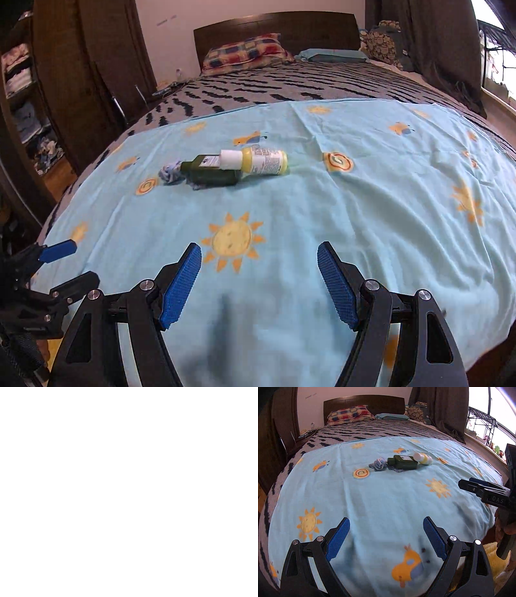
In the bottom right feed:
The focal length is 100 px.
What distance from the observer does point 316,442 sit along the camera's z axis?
47.8cm

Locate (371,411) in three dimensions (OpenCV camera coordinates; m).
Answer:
(-0.262, -1.332, 1.258)

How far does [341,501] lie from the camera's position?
0.559 feet

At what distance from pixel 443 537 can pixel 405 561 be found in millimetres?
70

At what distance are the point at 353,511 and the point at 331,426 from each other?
1.317 meters

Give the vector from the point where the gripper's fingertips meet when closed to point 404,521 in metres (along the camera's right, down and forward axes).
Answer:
(0.027, 0.012, 0.021)

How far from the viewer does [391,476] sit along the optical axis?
229 millimetres

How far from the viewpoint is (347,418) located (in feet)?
3.241

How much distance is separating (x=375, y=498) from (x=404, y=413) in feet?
6.597

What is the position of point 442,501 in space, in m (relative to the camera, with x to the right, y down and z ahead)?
(0.113, 0.020, 0.182)

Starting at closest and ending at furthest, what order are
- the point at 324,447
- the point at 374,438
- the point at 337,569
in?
the point at 337,569 < the point at 324,447 < the point at 374,438

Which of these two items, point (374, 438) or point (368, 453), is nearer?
point (368, 453)

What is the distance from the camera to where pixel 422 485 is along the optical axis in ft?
0.695

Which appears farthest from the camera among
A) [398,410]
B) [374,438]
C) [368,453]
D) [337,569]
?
[398,410]

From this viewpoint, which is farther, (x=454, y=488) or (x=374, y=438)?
(x=374, y=438)

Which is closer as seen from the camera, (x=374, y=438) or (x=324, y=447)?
(x=324, y=447)

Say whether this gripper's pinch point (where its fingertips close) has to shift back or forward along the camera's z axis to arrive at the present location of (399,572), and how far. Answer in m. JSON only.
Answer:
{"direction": "back", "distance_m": 0.034}

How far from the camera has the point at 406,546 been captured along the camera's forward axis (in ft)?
0.402

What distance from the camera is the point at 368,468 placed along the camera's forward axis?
0.249m

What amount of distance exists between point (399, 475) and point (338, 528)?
184 mm

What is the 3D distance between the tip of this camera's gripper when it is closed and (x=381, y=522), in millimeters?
23

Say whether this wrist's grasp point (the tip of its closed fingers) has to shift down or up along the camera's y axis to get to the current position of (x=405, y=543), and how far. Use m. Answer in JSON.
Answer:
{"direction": "down", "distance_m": 0.039}

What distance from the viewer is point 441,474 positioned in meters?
0.249

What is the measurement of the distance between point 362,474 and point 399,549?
17.7cm

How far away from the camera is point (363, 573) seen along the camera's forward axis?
0.305 ft

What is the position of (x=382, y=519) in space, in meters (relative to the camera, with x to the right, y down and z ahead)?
(-0.007, 0.044, 0.152)

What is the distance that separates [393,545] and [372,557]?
35 mm
